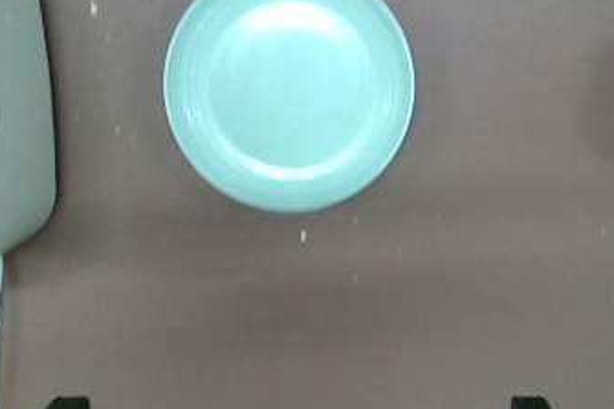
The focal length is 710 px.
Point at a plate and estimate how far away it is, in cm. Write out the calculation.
Pixel: (288, 72)
Edges: (164, 85), (413, 85)
Apparent size = 413 - 164 = 249 px
Actual size ≈ 19.8 cm
Distance from the camera = focal length · actual size / apparent size = 710 · 19.8 / 249 = 56.5 cm
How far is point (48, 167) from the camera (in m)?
0.559
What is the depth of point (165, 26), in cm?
57.7
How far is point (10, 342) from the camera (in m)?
0.612
